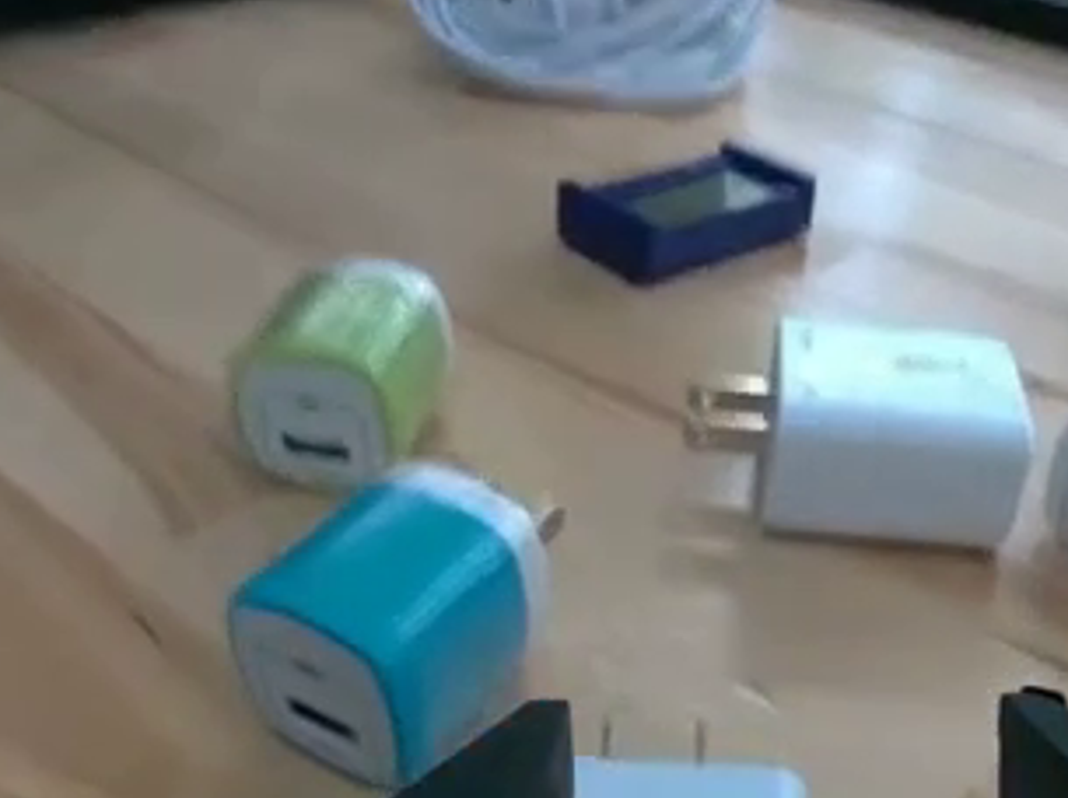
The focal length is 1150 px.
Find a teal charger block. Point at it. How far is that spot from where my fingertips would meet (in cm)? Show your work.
Where the fingertips would meet: at (811, 763), depth: about 10.9 cm
Teal charger block: at (383, 621), depth: about 14.3 cm
Ahead = object depth - fingertip depth = 14.3 - 10.9 = 3.4 cm
Right of the fingertips: about -5.0 cm
Down from the fingertips: about -1.2 cm
Total distance = sqrt(ahead^2 + right^2 + down^2) = sqrt(3.4^2 + (-5.0)^2 + (-1.2)^2) = 6.2 cm
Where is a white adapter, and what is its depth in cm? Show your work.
Position in the image: (884, 428)
Edges: (686, 414), (1031, 447)
Size in the image = sqrt((1031 - 686)^2 + (447 - 414)^2) = 347 px
True size: about 6.2 cm
Depth = focal length * true size / size in the image = 1150 * 6.2 / 347 = 20.5 cm
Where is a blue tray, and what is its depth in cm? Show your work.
Position in the image: (674, 222)
Edges: (565, 243), (814, 183)
Size in the image = sqrt((814 - 565)^2 + (243 - 183)^2) = 256 px
True size: about 6.8 cm
Depth = focal length * true size / size in the image = 1150 * 6.8 / 256 = 30.5 cm
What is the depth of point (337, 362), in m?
0.189
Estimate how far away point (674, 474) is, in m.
0.221
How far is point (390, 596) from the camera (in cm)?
14.6
